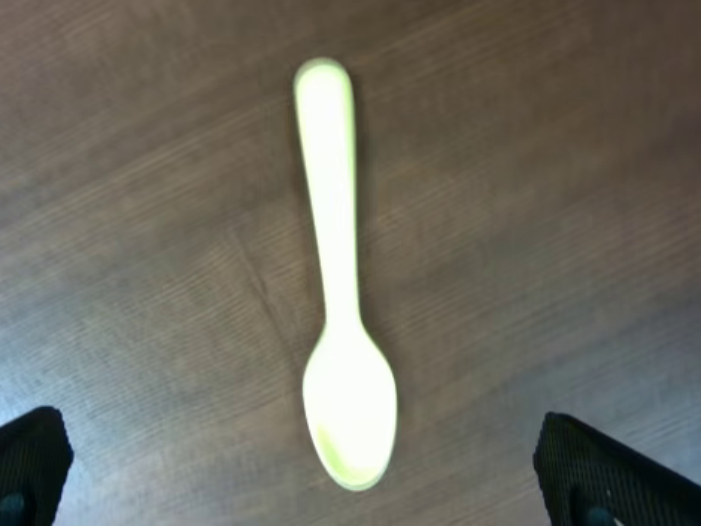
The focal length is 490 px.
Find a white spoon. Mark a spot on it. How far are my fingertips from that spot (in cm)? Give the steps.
Where the fingertips would meet: pixel (300, 434), depth ≈ 9.5 cm
White spoon: pixel (346, 379), depth ≈ 17.5 cm
Ahead = object depth - fingertip depth = 17.5 - 9.5 = 8.0 cm
Right of the fingertips ≈ 1.7 cm
Down from the fingertips ≈ 0.9 cm
Total distance = √(ahead² + right² + down²) = √(8.0² + 1.7² + 0.9²) = 8.2 cm
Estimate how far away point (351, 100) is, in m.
0.193
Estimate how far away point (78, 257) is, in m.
0.200
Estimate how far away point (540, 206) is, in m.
0.188
